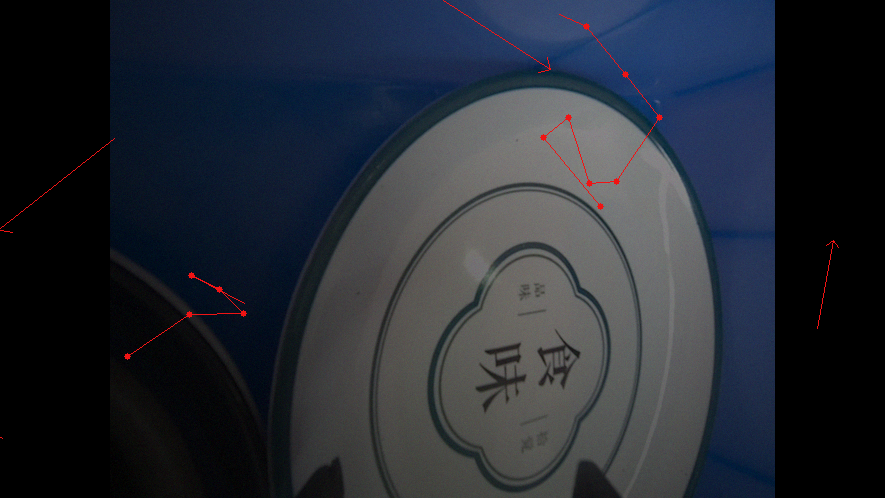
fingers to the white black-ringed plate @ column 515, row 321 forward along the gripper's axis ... 6 cm
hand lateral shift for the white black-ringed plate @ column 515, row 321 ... Right: 2 cm
